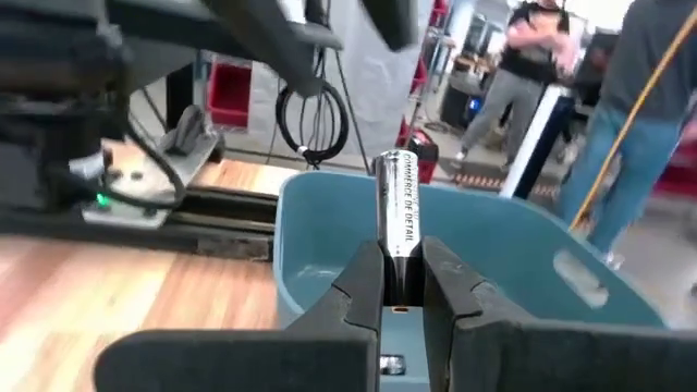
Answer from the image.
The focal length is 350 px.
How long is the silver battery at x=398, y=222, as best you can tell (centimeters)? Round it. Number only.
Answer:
5
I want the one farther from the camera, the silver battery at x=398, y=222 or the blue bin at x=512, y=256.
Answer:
blue bin
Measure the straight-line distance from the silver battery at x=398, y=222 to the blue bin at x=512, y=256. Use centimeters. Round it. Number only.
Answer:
21
